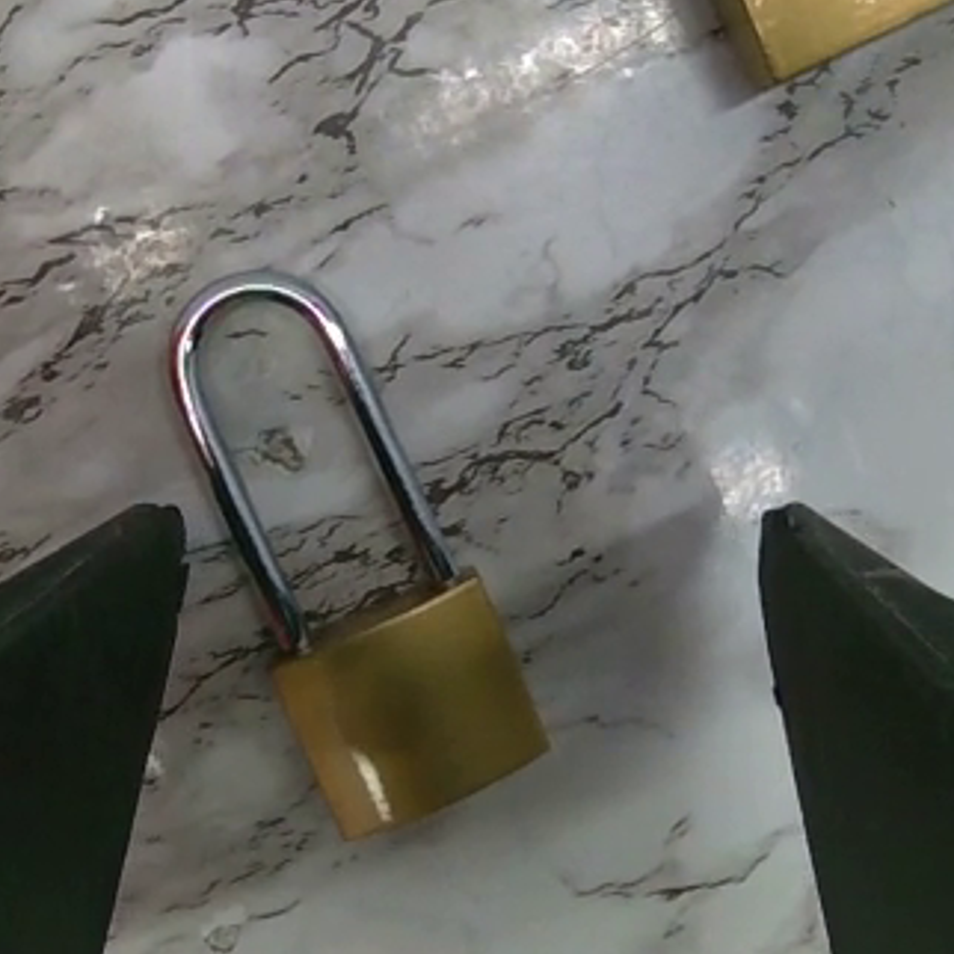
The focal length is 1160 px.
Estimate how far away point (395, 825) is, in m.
0.153
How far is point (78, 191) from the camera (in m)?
0.147
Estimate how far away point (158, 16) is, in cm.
14.6
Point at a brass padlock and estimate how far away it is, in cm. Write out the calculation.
Pixel: (407, 697)
Edge pixels: (223, 280), (452, 800)
Size in the image = √((452 - 223)² + (800 - 280)²) = 568 px
Real size ≈ 7.4 cm
Distance from the camera = focal length · real size / size in the image = 1160 · 7.4 / 568 = 15.1 cm
